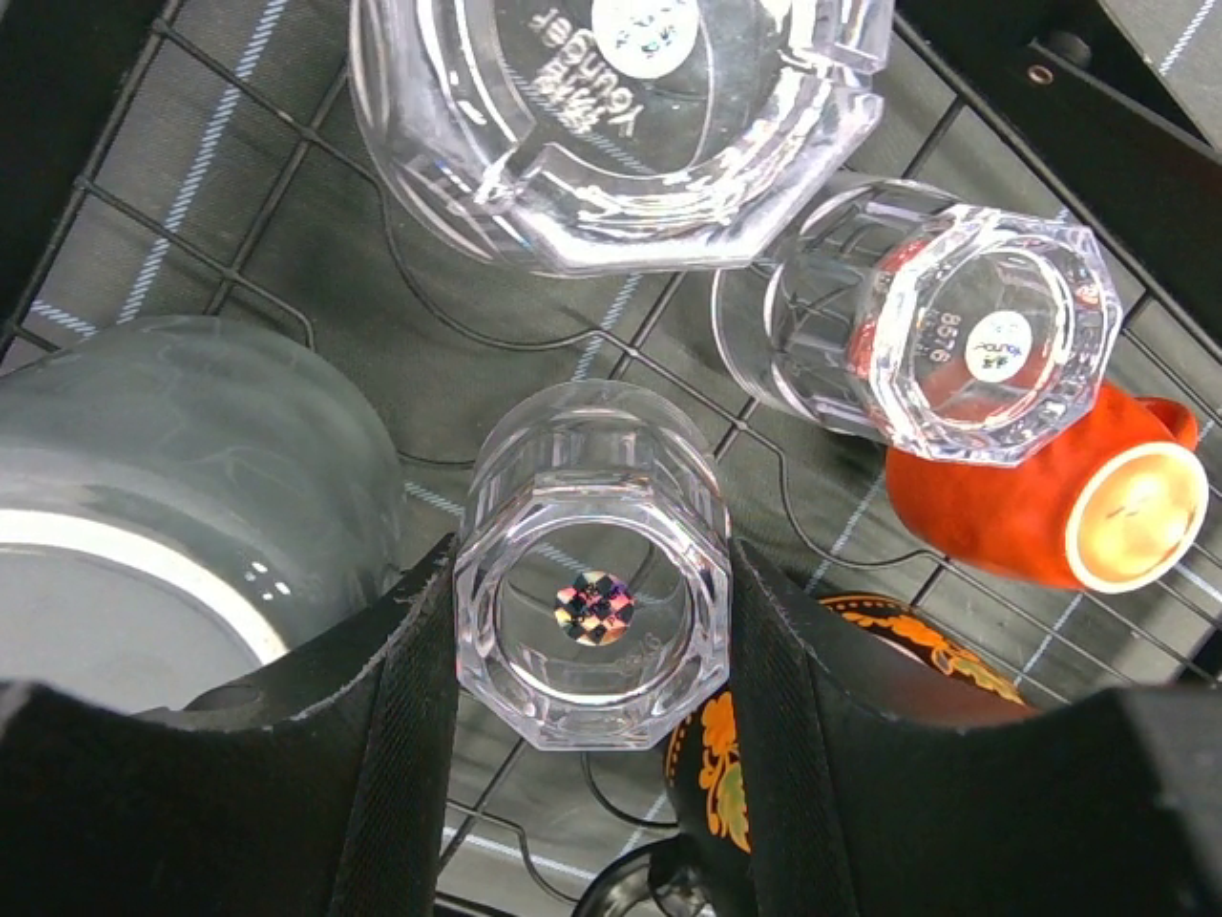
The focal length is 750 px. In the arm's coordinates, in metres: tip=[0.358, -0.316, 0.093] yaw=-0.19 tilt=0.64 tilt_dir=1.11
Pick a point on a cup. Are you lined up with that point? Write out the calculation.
Cup: at (927, 323)
Where the gripper would land, going straight down: (595, 554)
Error right in the image ≈ 0.056 m
Error up in the image ≈ 0.046 m
Image right, in the arm's axes = (cos(yaw), sin(yaw)) = (cos(-0.19), sin(-0.19)) = (0.982, -0.189)
Image up, in the arm's axes = (-sin(yaw), cos(yaw)) = (0.189, 0.982)
Move = error right · image right + error up · image up = 0.056 · (0.982, -0.189) + 0.046 · (0.189, 0.982) = (0.064, 0.035) m
Goal = tip + move = (0.358, -0.316) + (0.064, 0.035) = (0.422, -0.281) m
Distance to move = √(0.064² + 0.035²) = 0.073 m
Lined up (within 0.02 m)? 0.073 ≥ 0.02, so no
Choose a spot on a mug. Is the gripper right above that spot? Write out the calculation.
Mug: at (1104, 507)
Where the gripper would land, going straight down: (595, 554)
Error right in the image ≈ 0.118 m
Error up in the image ≈ 0.003 m
Image right, in the arm's axes = (cos(yaw), sin(yaw)) = (cos(-0.19), sin(-0.19)) = (0.982, -0.189)
Image up, in the arm's axes = (-sin(yaw), cos(yaw)) = (0.189, 0.982)
Move = error right · image right + error up · image up = 0.118 · (0.982, -0.189) + 0.003 · (0.189, 0.982) = (0.116, -0.019) m
Goal = tip + move = (0.358, -0.316) + (0.116, -0.019) = (0.474, -0.335) m
Distance to move = √(0.116² + (-0.019)²) = 0.118 m
Lined up (within 0.02 m)? 0.118 ≥ 0.02, so no
